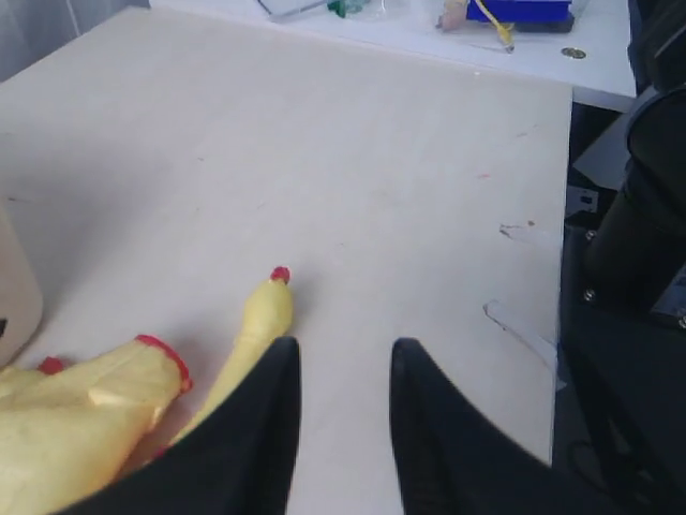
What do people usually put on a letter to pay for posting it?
A postage stamp

Please identify which of the point at (x=264, y=317) and the point at (x=283, y=77) is nearest the camera.
The point at (x=264, y=317).

Based on this photo, what's the distance between the point at (x=332, y=349) and the point at (x=264, y=317) in inches?
Around 2.6 in.

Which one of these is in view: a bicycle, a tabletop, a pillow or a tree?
Tabletop

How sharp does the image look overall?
The image is a little soft and blurry, with fine details hard to make out.

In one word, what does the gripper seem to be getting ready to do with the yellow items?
Grasping

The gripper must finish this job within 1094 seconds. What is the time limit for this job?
The time limit is 1094 seconds.

